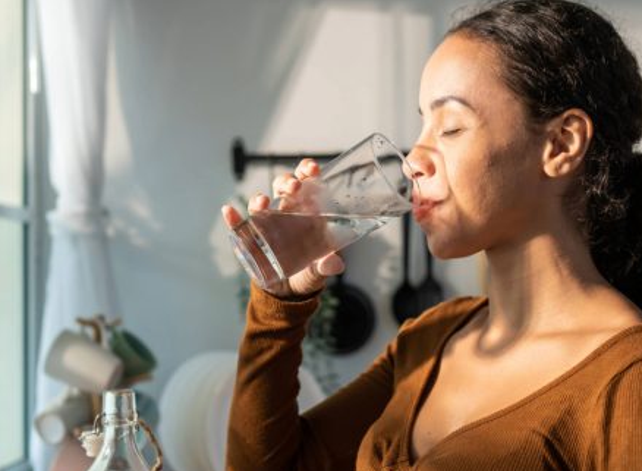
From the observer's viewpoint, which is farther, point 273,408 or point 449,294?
point 449,294

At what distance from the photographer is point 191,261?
3801mm

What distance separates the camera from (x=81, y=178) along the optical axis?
332cm

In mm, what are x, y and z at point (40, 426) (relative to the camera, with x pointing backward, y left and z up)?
(-2819, 798, -542)

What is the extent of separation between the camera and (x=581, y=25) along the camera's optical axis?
113 centimetres

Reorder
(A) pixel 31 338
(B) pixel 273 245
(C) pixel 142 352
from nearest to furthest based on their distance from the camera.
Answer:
(B) pixel 273 245, (C) pixel 142 352, (A) pixel 31 338

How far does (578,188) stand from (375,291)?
2646mm

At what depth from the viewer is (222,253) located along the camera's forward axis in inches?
149

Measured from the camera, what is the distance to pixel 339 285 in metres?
3.79

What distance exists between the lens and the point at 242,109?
12.6 feet

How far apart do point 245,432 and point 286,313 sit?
0.19m

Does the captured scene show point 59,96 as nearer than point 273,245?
No

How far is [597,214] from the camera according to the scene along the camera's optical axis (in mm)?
1185

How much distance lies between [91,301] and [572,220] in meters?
2.35

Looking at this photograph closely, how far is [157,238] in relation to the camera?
3.80 m

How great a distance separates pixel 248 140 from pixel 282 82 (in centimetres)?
26

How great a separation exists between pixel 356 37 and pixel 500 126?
2.80 m

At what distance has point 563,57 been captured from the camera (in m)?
1.11

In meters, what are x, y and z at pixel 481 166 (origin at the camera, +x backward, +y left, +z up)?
(-1.11, -0.18, 0.08)

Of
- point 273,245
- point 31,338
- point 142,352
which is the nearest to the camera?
point 273,245

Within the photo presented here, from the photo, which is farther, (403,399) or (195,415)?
(195,415)

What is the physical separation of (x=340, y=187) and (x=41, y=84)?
276 cm

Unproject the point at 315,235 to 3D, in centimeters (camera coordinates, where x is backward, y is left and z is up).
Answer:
(-113, 1, 0)
